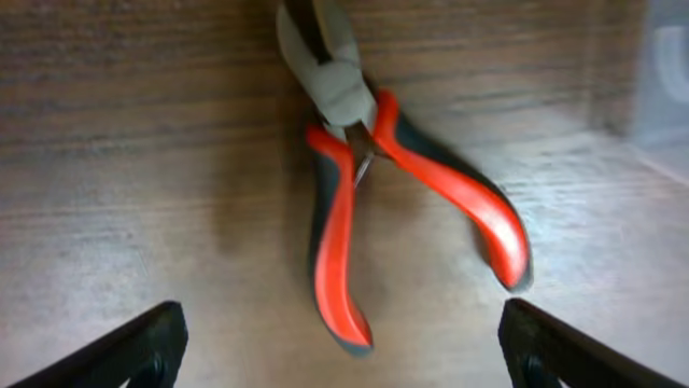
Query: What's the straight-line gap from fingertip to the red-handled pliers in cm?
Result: 6.9 cm
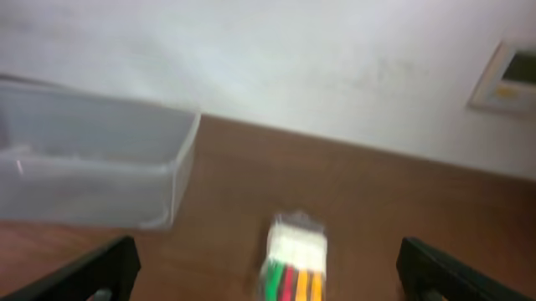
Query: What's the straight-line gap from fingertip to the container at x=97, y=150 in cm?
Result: 44.8 cm
